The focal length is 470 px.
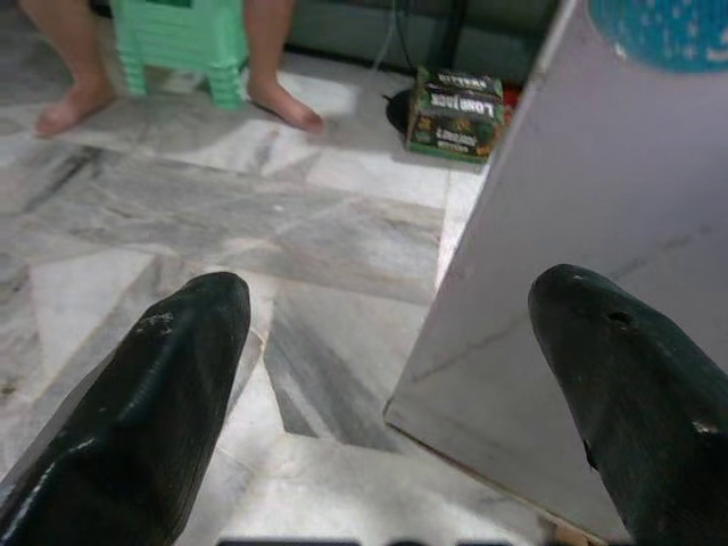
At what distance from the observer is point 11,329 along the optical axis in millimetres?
816

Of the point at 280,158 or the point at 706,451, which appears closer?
the point at 706,451

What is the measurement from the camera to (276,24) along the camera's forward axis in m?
1.061

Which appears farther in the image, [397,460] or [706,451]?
[397,460]

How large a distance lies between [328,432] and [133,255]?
53.7 cm

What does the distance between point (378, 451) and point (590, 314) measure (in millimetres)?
711

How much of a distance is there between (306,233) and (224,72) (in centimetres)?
54.7

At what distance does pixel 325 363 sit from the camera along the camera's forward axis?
0.822 m

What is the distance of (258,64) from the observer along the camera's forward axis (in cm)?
115.8

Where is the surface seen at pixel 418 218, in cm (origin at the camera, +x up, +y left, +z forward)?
(12.2, -11.5, 107.1)

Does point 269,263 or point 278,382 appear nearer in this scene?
point 278,382

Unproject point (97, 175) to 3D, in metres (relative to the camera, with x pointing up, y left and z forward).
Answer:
(0.222, 0.628, 1.065)

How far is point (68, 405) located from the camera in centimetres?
6.1

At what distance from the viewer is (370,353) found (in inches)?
33.13

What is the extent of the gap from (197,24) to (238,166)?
1.203ft

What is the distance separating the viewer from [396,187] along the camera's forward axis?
1138mm

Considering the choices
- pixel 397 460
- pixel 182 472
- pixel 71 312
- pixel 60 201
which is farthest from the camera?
pixel 60 201

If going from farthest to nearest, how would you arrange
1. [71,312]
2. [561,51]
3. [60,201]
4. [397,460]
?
[60,201]
[71,312]
[397,460]
[561,51]

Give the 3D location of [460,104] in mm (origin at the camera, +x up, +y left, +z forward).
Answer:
(411, -225, 1130)

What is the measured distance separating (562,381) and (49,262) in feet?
3.461

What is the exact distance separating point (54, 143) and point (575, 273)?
4.407 ft

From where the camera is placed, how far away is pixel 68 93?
1158mm

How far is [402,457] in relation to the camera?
2.387 feet
